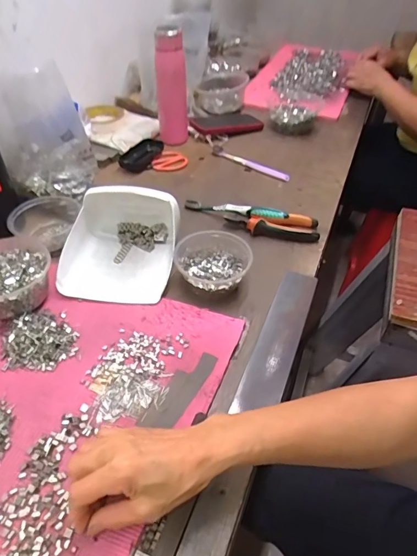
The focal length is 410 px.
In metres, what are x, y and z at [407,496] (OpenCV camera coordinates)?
(0.247, 0.271, 0.508)

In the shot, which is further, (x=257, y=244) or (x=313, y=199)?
(x=313, y=199)

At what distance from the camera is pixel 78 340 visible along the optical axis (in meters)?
0.501

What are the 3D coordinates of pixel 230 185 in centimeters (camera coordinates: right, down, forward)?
(4.5, -18.8, 83.1)

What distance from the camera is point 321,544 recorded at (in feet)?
1.671

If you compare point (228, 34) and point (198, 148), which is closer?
point (198, 148)

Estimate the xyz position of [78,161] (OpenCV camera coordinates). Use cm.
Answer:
(-22.4, -20.2, 70.8)

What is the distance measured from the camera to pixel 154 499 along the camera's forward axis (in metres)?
0.324

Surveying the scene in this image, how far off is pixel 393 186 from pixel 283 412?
924 millimetres

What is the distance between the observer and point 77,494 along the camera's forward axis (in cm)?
32.3

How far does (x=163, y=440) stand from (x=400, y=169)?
1.025m

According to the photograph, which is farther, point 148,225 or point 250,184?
point 250,184

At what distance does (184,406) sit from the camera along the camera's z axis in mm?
441

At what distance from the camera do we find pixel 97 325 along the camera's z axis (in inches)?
20.39

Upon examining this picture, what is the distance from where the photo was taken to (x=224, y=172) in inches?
33.27

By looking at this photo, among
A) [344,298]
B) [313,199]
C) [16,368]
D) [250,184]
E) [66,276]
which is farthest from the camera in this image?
[344,298]

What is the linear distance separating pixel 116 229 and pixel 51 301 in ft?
0.565

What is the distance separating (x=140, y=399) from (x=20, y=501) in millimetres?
140

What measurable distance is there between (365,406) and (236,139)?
706mm

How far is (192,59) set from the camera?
104.1cm

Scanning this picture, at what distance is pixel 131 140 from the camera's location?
88.1 centimetres

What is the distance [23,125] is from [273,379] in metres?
0.547

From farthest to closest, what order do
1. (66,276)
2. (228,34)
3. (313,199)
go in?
(228,34), (313,199), (66,276)
